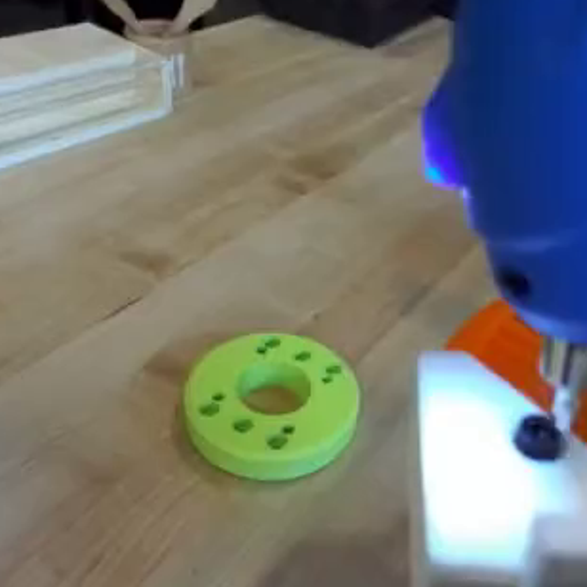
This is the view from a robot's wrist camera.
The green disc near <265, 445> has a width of 8.9 centimetres.
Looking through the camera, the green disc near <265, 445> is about 33.6 centimetres away.
